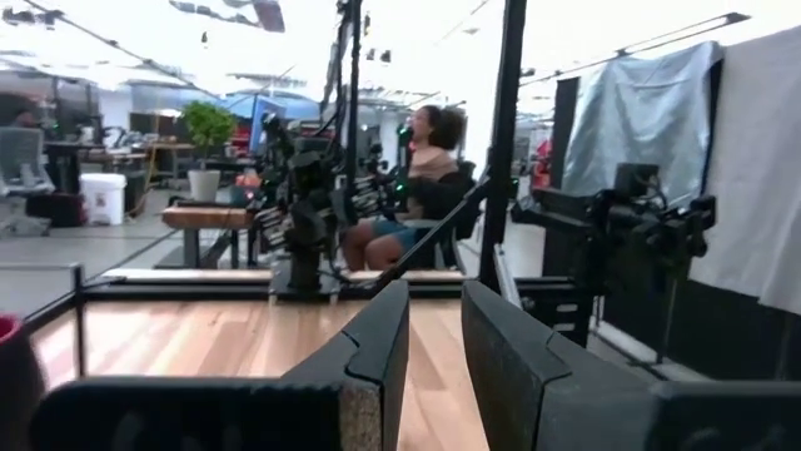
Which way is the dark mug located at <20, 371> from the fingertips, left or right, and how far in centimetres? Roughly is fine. 24 centimeters left.
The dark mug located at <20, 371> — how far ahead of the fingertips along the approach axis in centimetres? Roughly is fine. Approximately 10 centimeters.
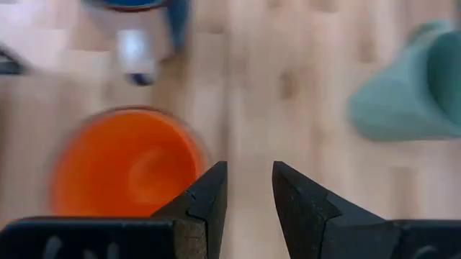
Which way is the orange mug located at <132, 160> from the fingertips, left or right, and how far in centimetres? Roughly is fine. 10 centimeters left.
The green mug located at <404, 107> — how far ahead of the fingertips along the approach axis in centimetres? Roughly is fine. Approximately 9 centimeters.
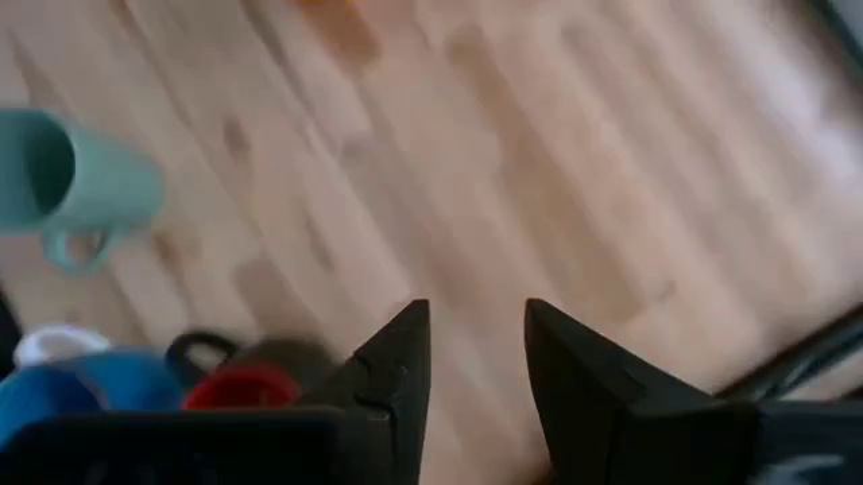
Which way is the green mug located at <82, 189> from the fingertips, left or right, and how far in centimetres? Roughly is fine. 25 centimeters left.
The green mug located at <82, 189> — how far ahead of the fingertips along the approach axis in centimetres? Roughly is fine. Approximately 19 centimeters.
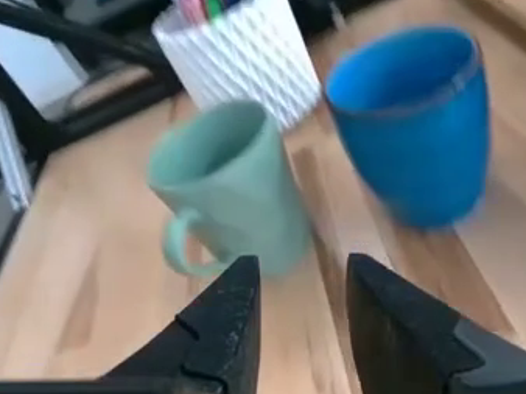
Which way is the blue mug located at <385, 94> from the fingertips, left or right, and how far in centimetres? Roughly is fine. 7 centimeters right.
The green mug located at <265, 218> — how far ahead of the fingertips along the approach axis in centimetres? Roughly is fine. Approximately 19 centimeters.
